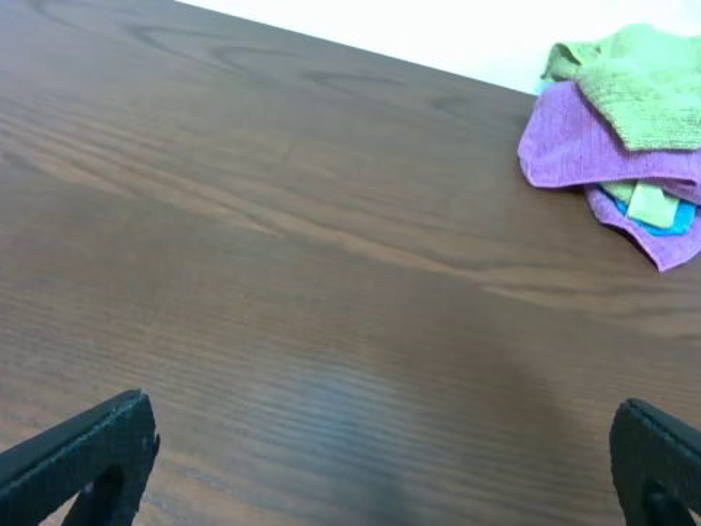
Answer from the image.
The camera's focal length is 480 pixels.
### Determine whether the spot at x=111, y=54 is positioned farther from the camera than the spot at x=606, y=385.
yep

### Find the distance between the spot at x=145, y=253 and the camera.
roughly 300 millimetres

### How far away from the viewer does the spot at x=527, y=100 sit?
roughly 537 millimetres

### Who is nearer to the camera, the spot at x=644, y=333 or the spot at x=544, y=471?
the spot at x=544, y=471

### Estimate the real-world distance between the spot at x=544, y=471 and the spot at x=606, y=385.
roughly 77 millimetres

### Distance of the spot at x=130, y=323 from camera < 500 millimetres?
yep

